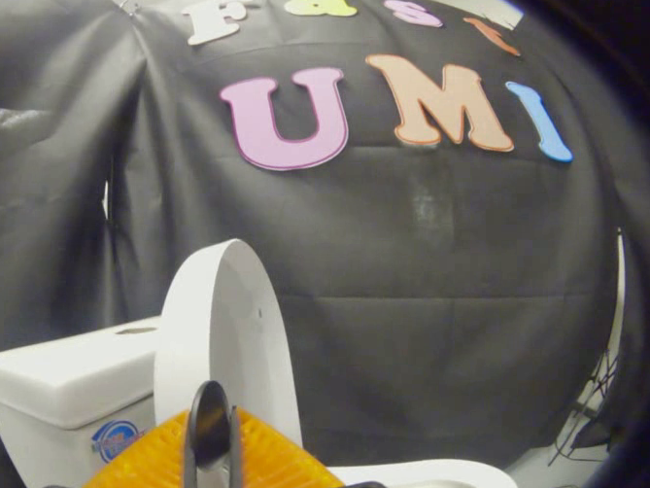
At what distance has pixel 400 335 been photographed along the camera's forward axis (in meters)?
0.678

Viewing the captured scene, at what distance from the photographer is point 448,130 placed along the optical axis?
0.707m

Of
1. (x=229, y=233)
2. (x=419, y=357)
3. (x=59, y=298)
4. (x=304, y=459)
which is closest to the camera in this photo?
(x=304, y=459)

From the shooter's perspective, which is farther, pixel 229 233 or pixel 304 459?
pixel 229 233

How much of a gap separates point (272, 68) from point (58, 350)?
89.5 centimetres

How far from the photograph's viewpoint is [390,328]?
26.86 inches

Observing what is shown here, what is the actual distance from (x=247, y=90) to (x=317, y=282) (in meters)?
0.607

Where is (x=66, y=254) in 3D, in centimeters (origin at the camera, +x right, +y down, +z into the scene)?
(-46.0, 0.4, 43.9)

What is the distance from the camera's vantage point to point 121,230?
616mm

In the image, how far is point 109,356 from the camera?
16.3cm

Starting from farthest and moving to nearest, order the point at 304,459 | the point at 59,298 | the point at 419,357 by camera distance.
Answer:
the point at 419,357 → the point at 59,298 → the point at 304,459

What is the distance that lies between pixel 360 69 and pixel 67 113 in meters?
0.718

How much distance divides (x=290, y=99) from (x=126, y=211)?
525 mm

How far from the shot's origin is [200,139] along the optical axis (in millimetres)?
771

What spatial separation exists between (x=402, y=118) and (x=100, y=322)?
0.862m

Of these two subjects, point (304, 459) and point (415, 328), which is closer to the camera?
point (304, 459)

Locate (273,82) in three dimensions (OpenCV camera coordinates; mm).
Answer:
(-93, -507, 761)

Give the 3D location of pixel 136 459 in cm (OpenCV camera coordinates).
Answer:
(-5.6, 8.1, 6.7)

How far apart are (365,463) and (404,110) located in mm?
1004

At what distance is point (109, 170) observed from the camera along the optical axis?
608 mm

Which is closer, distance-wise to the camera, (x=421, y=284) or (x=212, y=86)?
(x=421, y=284)

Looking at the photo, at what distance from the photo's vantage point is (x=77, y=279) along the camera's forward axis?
1.511 ft

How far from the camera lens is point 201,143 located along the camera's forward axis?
2.525ft
